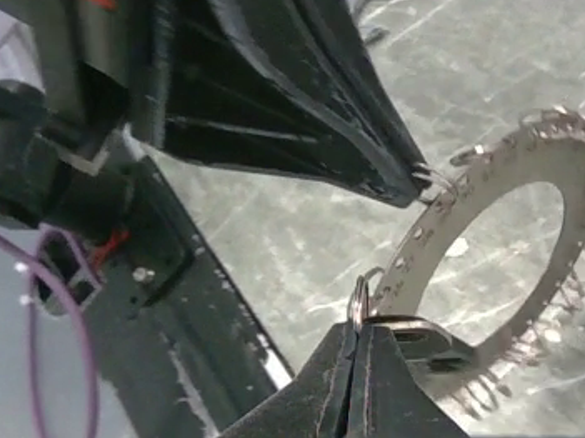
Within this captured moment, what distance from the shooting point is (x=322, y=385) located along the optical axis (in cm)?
10.5

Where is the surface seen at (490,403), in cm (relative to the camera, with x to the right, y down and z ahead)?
(10.4, 9.7, 36.5)

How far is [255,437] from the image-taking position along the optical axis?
8.7cm

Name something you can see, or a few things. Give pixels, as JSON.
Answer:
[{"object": "keyring", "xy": [582, 197]}]

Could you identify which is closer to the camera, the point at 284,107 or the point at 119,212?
the point at 284,107

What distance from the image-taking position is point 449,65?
457 mm

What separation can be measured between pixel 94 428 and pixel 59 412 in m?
0.043

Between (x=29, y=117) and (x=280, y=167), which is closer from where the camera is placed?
(x=280, y=167)

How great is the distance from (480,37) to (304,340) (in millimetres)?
222

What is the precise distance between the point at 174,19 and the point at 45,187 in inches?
14.69

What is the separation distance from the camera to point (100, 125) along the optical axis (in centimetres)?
20.1

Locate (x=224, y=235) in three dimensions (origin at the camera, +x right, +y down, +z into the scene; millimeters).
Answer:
(-47, 12, 528)

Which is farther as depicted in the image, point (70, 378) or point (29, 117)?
point (70, 378)

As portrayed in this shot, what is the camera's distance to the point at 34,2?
0.512 ft

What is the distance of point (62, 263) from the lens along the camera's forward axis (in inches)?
24.00

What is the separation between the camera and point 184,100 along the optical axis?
20.2 cm

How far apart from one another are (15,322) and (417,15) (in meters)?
0.411

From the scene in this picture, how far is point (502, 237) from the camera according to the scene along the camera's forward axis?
399 mm
